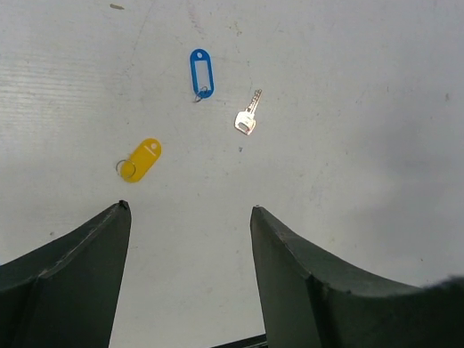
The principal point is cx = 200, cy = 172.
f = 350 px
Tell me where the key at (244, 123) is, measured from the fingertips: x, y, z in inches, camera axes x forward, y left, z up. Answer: [9.2, -2.1, 2.8]
